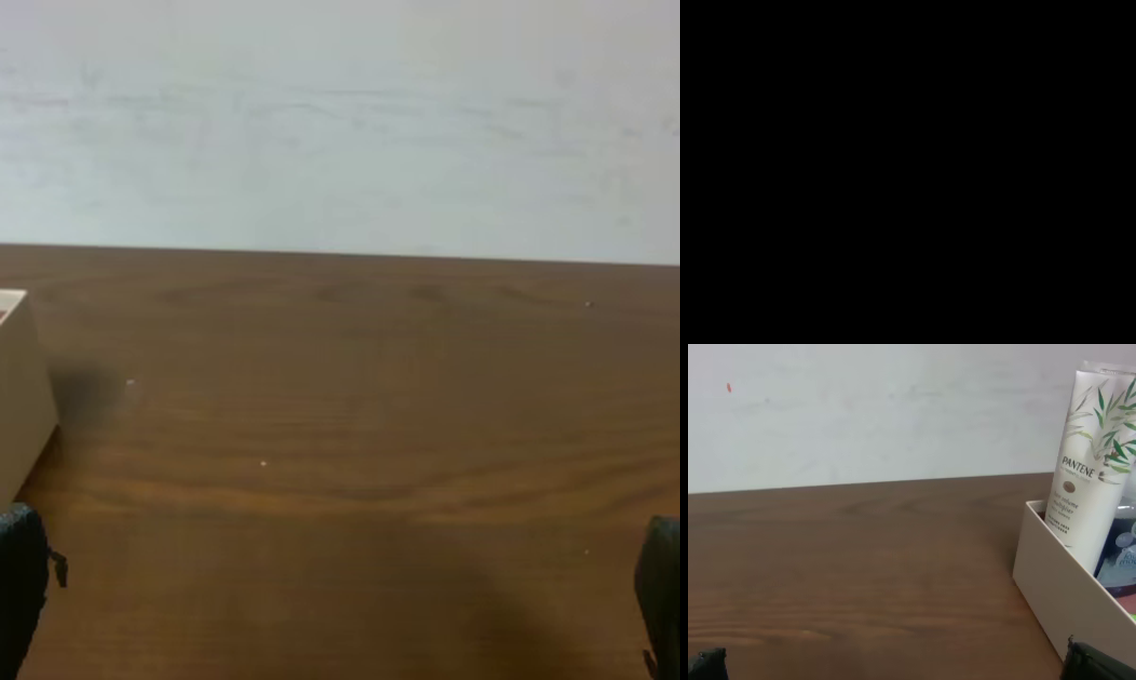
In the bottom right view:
**Question:** Which way should I jog the tool to line it up with the Pantene tube at (1099, 452), left or right?
**Answer:** right

**Question:** Distance from the jaw tips to the Pantene tube at (1099, 452) along the approach axis?
**Answer:** about 17.7 centimetres

